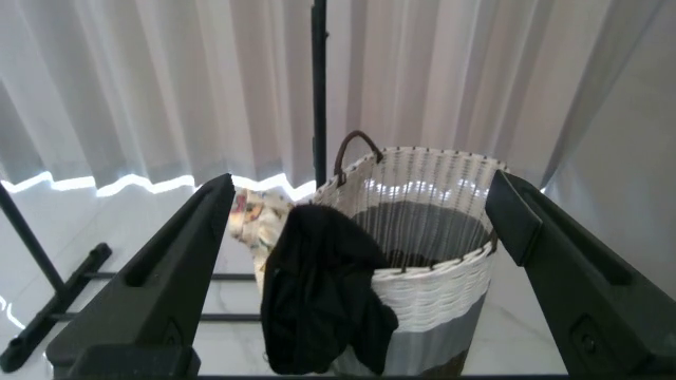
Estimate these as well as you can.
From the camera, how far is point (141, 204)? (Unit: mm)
Around 1267 millimeters.
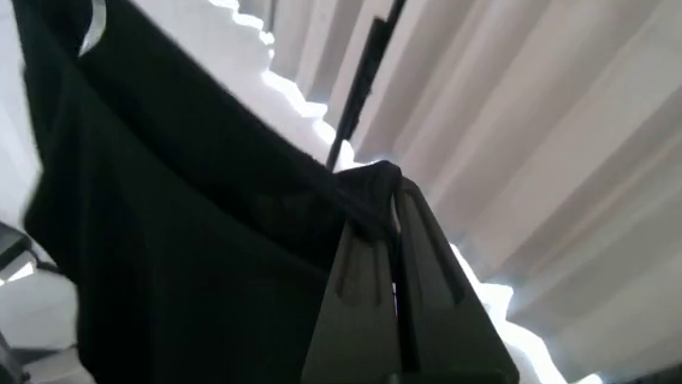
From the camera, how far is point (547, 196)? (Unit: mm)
Around 1028 millimeters.
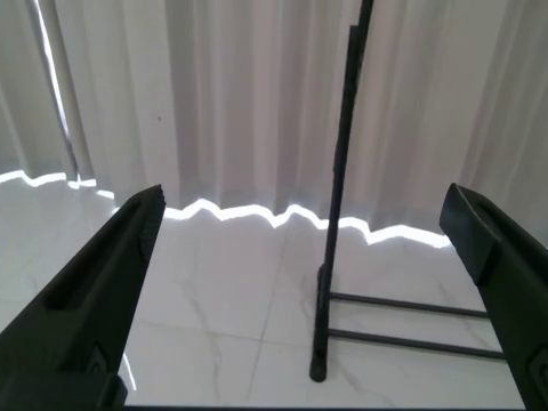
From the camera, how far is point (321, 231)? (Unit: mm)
Around 1368 millimeters.
